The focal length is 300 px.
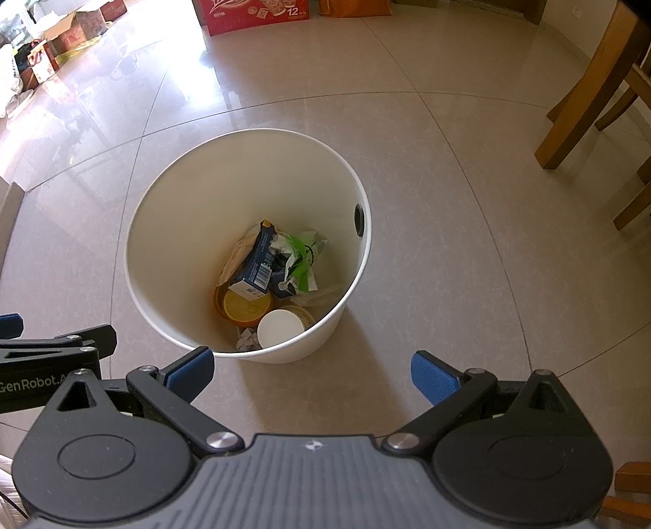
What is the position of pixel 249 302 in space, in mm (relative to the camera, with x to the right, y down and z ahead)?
(-107, 53, 433)

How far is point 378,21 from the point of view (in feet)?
2.664

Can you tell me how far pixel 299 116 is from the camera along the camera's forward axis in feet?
2.010

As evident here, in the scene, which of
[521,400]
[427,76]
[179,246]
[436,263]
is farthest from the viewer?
[427,76]

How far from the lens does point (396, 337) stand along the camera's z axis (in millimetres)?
444

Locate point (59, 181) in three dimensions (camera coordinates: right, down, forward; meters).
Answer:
(-0.684, -0.227, 0.571)

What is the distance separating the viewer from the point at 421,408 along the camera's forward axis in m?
0.402

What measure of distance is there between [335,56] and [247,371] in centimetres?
78.1

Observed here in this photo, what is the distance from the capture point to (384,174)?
1.816ft

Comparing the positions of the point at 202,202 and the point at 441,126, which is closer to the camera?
the point at 202,202

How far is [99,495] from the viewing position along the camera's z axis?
0.032 m

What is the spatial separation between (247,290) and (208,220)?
4.28 inches

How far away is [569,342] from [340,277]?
1.473ft

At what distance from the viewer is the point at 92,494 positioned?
0.031 meters

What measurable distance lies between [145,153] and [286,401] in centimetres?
58.9

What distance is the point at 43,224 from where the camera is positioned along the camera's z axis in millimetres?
525
